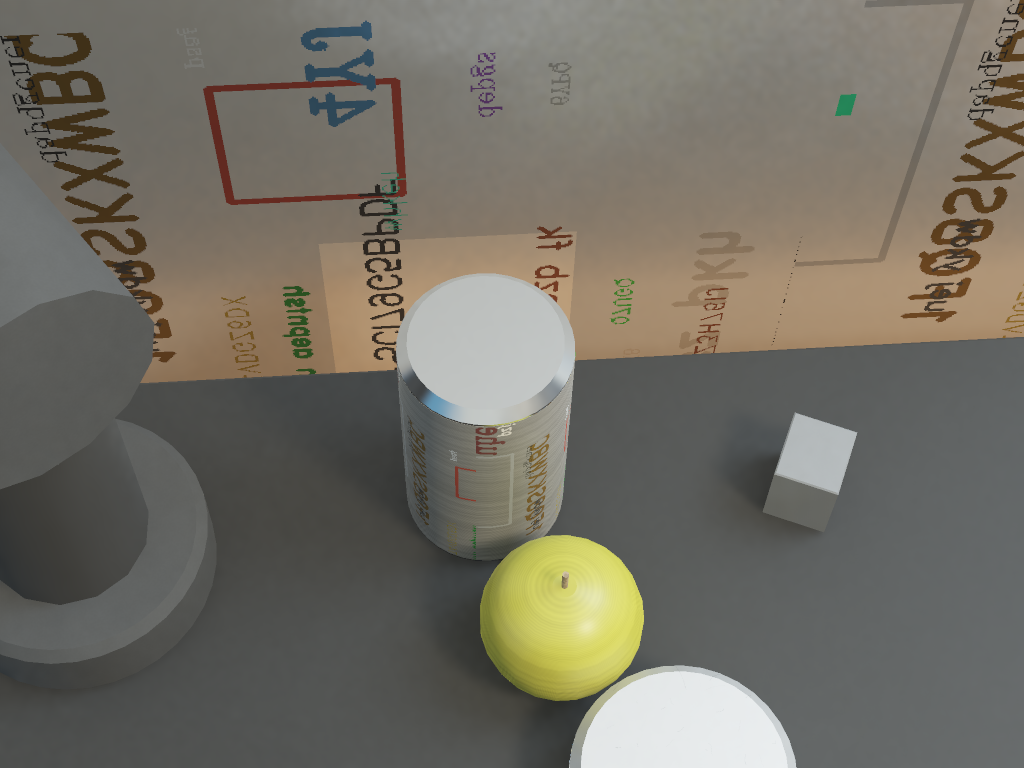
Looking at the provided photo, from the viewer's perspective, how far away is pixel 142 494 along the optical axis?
0.686 metres

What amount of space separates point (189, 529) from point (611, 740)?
186mm

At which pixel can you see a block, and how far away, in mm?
(809, 472), 713 mm

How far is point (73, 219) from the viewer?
73.7 cm

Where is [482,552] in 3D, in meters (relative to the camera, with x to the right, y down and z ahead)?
(-0.012, 0.069, 0.717)

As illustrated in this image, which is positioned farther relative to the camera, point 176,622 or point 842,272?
point 842,272

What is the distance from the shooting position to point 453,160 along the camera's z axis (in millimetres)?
721

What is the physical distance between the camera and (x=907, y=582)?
2.384ft

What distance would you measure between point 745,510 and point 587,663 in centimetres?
12.2

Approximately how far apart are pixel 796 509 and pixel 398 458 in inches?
6.71

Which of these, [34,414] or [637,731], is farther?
[637,731]

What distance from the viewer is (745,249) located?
0.791 meters

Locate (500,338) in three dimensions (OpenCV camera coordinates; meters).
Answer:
(-0.004, -0.017, 0.641)

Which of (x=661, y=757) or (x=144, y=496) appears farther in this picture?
(x=144, y=496)

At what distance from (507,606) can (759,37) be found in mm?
237

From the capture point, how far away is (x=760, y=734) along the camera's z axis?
0.655m

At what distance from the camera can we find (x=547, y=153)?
721 mm

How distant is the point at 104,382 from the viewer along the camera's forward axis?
55.5cm
